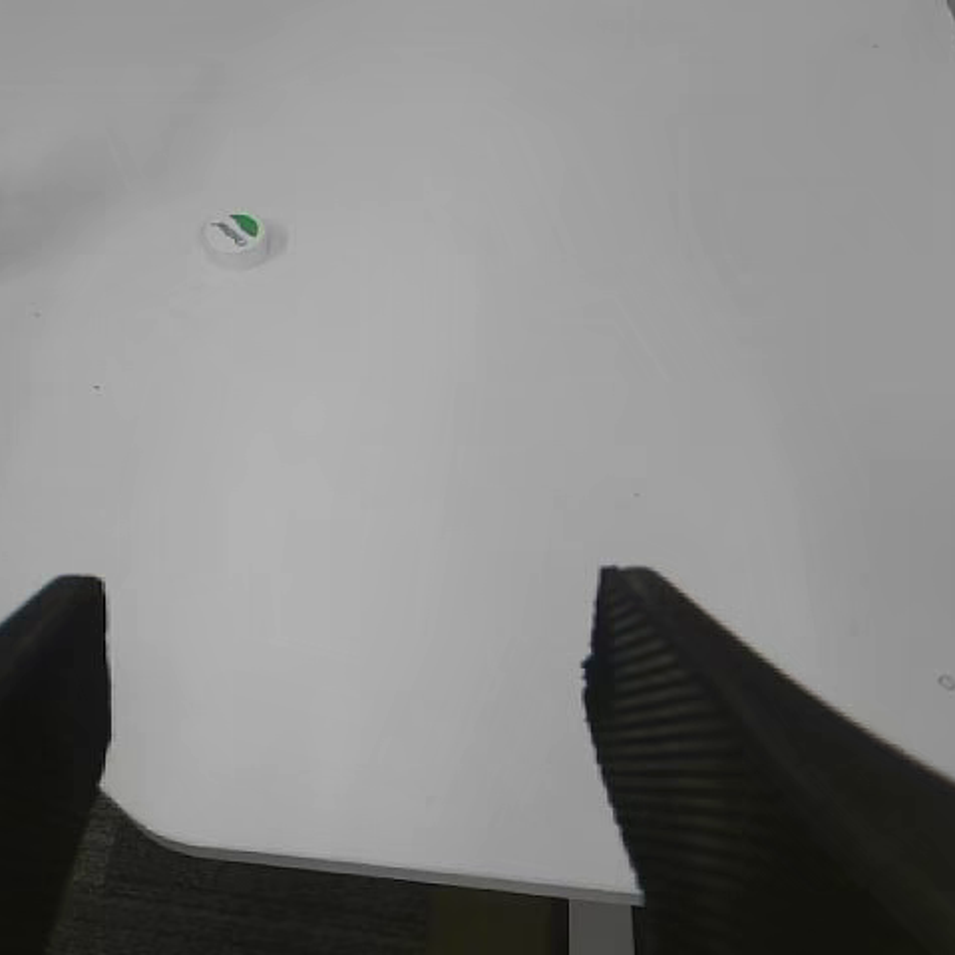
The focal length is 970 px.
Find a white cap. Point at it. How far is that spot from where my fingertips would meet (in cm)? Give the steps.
Where the fingertips would meet: at (355, 645), depth ≈ 12.1 cm
White cap: at (233, 237), depth ≈ 49.7 cm
Ahead = object depth − fingertip depth = 49.7 − 12.1 = 37.6 cm
Right of the fingertips ≈ -6.6 cm
Down from the fingertips ≈ -12.9 cm
Straight-line distance = √(ahead² + right² + down²) = √(37.6² + (-6.6)² + (-12.9)²) = 40.3 cm
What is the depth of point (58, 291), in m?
0.48
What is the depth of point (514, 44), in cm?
61.4
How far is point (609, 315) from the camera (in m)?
0.48
